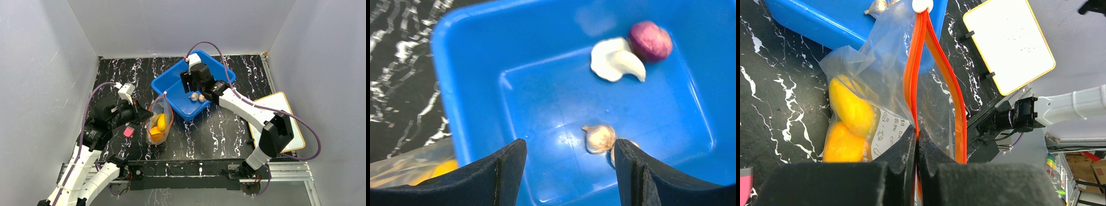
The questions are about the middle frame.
If I'm looking through this camera, how far away is the blue bin at pixel column 719, row 90? Answer in millimeters.
Answer: 337
Quick one: lateral offset from the jaws to the blue bin at pixel column 719, row 90? Answer in millimeters. Use signs: + is right.
Answer: 228
